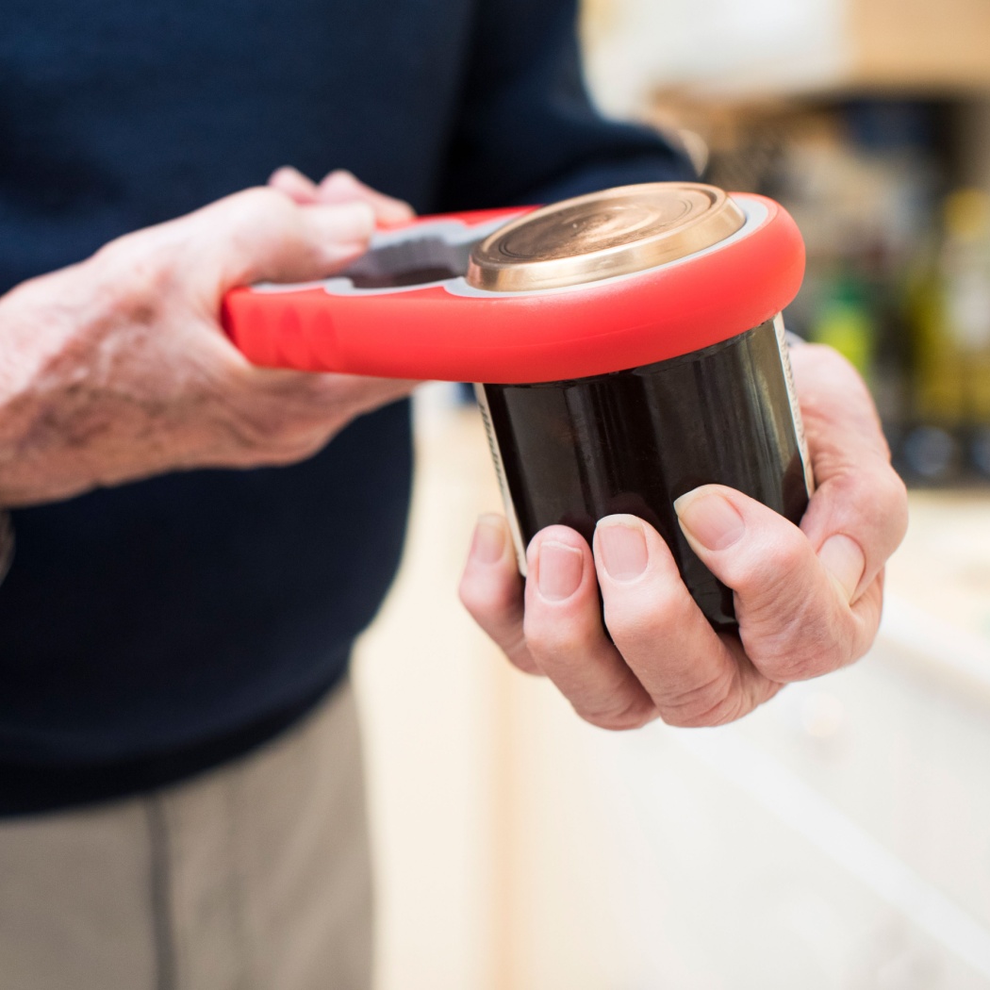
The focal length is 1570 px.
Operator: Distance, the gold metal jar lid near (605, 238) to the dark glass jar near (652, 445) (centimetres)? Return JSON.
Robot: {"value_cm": 4.7}
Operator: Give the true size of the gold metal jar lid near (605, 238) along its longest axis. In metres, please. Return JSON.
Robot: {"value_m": 0.060}
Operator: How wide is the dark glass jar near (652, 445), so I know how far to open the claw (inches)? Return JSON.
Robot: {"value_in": 2.7}
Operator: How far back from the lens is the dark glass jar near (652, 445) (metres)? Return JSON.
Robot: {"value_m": 0.345}
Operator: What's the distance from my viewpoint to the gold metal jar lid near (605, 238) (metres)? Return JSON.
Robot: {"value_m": 0.340}
